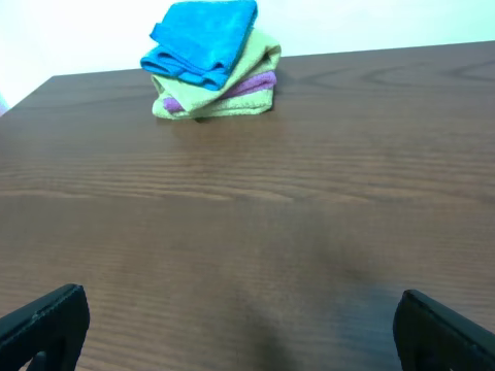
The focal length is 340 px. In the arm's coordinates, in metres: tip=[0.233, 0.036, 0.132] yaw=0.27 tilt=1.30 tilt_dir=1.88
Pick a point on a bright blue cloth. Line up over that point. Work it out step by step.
Bright blue cloth: at (200, 35)
Spot straight below the gripper: below the image
Gap right in the image ≈ -0.057 m
Gap up in the image ≈ 0.400 m
Image right, in the arm's axes = (cos(yaw), sin(yaw)) = (cos(0.27), sin(0.27)) = (0.964, 0.267)
Image up, in the arm's axes = (-sin(yaw), cos(yaw)) = (-0.267, 0.964)
Move = gap right * image right + gap up * image up = -0.057 * (0.964, 0.267) + 0.400 * (-0.267, 0.964) = (-0.162, 0.370) m
New position = tip + move = (0.233, 0.036) + (-0.162, 0.370) = (0.071, 0.406) m
Distance to move = sqrt((-0.162)^2 + 0.370^2) = 0.404 m
Lined up already (within 0.02 m)? 0.404 >= 0.02, so no
